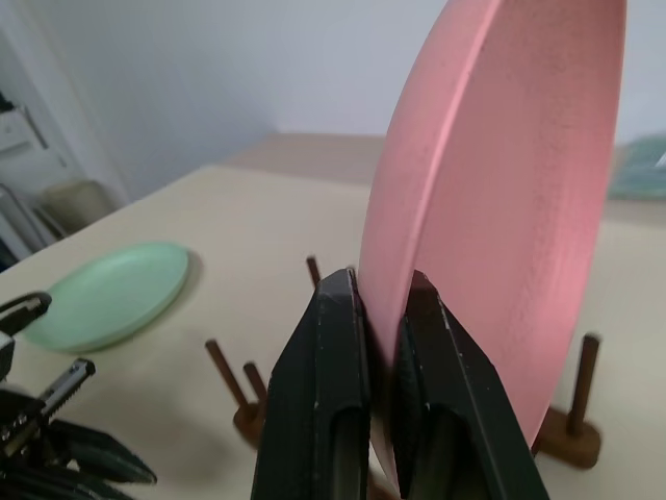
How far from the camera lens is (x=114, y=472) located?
21.6 centimetres

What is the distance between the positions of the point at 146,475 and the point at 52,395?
0.246ft

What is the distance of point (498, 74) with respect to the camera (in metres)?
0.133

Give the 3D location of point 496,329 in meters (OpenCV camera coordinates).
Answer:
(0.074, 0.035, 0.179)

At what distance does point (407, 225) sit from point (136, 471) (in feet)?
0.719

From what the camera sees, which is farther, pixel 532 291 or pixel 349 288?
pixel 532 291

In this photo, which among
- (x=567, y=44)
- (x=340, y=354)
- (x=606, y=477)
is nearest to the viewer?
(x=340, y=354)

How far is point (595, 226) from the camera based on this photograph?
0.633 ft

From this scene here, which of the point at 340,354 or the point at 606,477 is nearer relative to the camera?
the point at 340,354

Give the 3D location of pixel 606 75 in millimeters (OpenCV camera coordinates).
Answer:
(110, -69, 161)

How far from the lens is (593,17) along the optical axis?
14.1 cm

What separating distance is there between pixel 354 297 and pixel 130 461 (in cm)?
20.7

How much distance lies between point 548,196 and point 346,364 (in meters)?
0.163

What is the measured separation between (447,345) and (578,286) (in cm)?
16.5

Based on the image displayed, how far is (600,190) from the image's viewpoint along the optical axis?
0.188 meters

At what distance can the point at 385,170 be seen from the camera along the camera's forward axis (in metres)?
0.073

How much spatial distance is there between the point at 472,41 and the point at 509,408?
56 mm

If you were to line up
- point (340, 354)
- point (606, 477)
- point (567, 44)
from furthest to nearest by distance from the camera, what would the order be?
point (606, 477) → point (567, 44) → point (340, 354)

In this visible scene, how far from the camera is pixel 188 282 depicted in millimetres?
498

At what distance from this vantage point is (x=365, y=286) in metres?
0.074

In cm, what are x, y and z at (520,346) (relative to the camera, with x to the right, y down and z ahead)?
(8.8, 4.4, 18.6)

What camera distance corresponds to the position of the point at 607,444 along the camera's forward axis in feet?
0.757

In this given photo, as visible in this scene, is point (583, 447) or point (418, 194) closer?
point (418, 194)
